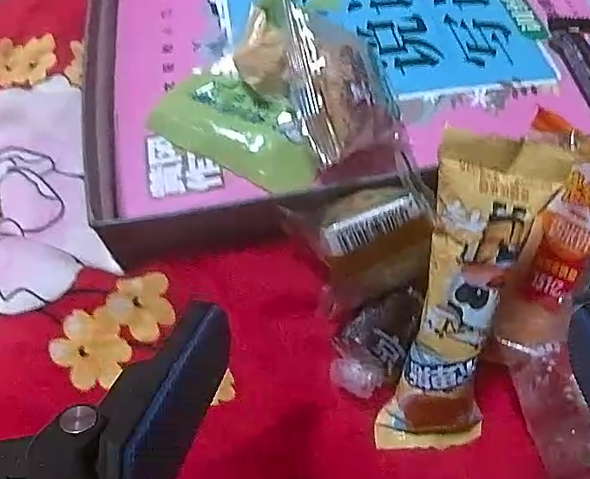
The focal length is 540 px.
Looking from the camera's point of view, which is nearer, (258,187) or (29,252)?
(29,252)

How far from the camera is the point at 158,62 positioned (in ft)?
0.79

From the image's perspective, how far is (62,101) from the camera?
0.23m

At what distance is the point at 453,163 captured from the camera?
5.24 inches

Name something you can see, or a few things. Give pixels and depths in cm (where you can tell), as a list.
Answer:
- small wrapped candy [372,337]: 17.6 cm
- shallow tray [103,60]: 22.5 cm
- yellow sachet [459,268]: 14.0 cm
- clear-wrapped cake [320,86]
- orange sachet [567,259]: 17.7 cm
- lime-green packet [225,138]: 21.9 cm

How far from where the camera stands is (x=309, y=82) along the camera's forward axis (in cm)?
17.4

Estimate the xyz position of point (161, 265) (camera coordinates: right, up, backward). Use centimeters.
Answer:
(-4.8, -1.0, -18.9)

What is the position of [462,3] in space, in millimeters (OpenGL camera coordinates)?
(91, 132, -270)

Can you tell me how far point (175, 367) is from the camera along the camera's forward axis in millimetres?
97

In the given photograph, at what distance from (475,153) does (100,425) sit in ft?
0.36

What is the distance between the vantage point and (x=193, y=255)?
0.628 ft

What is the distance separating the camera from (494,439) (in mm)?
173

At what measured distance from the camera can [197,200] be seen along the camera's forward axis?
209 millimetres

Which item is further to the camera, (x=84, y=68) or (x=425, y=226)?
(x=84, y=68)

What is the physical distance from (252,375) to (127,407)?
95mm

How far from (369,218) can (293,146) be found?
0.211 feet

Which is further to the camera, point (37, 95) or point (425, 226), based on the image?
point (37, 95)

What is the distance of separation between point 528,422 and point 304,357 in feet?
0.27
